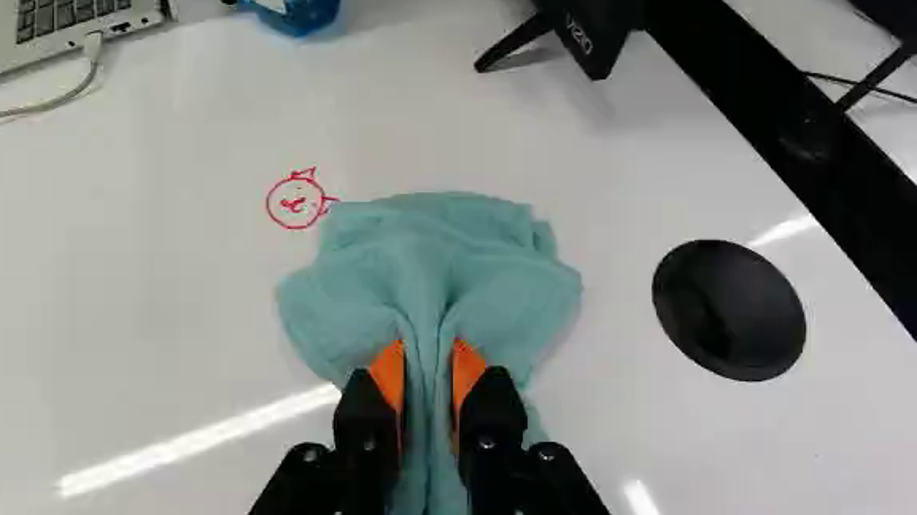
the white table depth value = 10 in
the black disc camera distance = 9 in
